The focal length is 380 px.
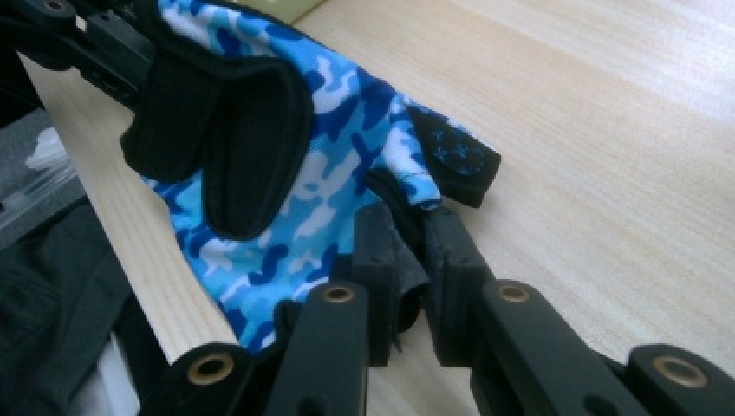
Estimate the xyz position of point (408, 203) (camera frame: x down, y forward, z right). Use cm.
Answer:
(-0.1, 8.4, 0.9)

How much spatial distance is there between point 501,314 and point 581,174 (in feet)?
0.29

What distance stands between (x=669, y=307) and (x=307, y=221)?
0.332ft

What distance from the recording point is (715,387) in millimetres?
49

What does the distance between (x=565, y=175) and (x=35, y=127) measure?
1.65 metres

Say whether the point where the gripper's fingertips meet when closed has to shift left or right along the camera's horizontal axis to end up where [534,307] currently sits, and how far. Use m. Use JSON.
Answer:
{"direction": "right", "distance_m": 0.019}

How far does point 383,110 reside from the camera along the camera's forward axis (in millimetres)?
86

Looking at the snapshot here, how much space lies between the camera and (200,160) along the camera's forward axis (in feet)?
0.33

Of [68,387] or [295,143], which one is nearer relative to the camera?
[295,143]

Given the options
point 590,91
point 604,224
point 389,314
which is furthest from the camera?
point 590,91

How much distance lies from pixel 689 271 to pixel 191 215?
14.0 cm

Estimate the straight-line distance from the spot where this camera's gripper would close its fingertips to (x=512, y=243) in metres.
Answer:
0.04

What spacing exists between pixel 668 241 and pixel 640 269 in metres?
0.01

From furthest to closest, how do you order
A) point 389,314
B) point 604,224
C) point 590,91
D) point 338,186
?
point 590,91, point 604,224, point 338,186, point 389,314

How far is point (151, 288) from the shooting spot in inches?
5.48

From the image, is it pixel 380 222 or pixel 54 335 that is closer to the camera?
pixel 380 222

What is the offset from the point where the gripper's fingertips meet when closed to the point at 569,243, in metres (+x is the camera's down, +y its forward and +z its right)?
(0.005, 0.004, 0.054)

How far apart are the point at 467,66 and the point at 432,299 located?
0.12m

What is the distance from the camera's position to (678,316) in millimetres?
101

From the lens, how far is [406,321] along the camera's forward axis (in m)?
0.09

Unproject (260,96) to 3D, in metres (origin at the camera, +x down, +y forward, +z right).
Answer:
(-0.027, 0.089, -0.025)

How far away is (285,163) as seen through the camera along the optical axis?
88 mm

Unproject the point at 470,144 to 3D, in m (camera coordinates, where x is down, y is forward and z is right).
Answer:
(-0.016, 0.097, 0.027)

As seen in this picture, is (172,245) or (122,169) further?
(122,169)

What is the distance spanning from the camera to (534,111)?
144mm

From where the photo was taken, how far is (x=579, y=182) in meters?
0.13

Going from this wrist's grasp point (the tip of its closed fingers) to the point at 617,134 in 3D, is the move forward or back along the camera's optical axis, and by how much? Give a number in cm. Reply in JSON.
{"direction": "forward", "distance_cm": 2.0}
